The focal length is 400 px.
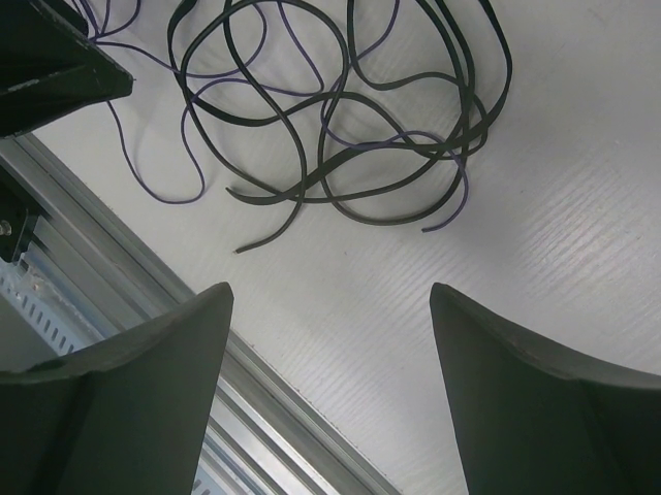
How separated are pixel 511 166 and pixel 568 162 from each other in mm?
25

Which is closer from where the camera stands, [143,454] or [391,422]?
[143,454]

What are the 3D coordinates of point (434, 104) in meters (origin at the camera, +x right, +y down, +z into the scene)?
(0.053, -0.076, 0.206)

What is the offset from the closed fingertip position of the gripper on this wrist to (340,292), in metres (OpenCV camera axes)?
(0.007, 0.007, 0.101)

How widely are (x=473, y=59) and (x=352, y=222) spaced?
0.104 m

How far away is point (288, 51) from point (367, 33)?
0.047 meters

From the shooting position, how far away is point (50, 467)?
0.061 m

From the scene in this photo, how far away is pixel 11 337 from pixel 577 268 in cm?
49.0

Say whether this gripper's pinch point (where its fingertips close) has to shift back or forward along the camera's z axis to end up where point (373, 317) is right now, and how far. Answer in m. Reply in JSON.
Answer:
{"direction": "forward", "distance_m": 0.097}

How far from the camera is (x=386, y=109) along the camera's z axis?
8.47 inches

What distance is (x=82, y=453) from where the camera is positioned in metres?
0.065

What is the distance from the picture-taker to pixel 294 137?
0.213 metres

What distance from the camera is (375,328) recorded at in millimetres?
247

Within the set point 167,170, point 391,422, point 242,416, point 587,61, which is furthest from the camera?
point 242,416

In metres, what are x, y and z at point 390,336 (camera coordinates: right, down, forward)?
(0.036, 0.051, 0.245)

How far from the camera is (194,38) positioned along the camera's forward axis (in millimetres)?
248

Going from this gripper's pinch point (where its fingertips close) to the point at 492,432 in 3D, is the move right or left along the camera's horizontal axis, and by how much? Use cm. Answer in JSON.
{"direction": "right", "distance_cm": 3.9}

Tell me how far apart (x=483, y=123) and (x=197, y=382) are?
0.566ft

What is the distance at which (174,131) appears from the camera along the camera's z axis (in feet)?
0.885

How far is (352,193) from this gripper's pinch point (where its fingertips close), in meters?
0.099

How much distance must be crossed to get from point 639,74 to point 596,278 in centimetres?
9.3

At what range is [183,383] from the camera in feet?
0.347

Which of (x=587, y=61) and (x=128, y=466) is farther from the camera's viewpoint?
(x=587, y=61)

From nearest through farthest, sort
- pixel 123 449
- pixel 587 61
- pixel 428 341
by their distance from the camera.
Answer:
pixel 123 449 → pixel 587 61 → pixel 428 341

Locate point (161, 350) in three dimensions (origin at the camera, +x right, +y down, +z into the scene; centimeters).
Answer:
(-3.9, 2.2, 9.2)

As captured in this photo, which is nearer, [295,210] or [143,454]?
[143,454]

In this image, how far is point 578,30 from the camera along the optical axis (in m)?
0.177
